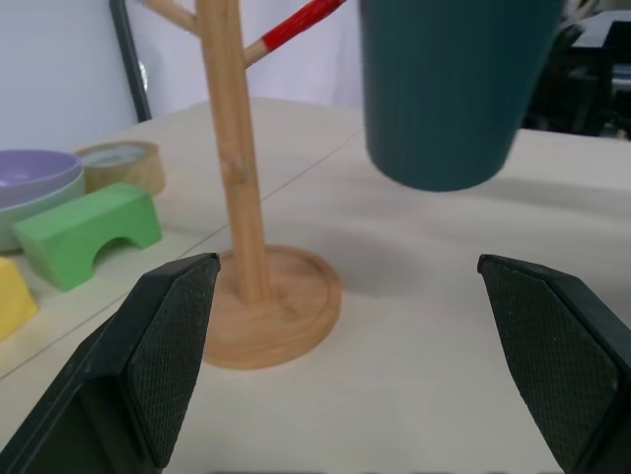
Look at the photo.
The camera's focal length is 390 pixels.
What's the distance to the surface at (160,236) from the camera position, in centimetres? 37.4 cm.
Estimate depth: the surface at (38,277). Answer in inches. 12.8 in.
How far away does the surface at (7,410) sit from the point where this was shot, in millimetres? 224 mm.
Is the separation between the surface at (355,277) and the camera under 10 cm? No.
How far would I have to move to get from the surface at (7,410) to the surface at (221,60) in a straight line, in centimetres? 23.4 cm.
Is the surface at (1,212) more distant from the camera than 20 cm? Yes.
